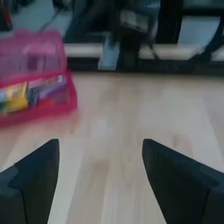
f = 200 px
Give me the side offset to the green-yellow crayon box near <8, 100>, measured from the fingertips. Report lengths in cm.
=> left by 17.6cm
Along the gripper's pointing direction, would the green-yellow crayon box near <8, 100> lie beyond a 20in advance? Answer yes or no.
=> no
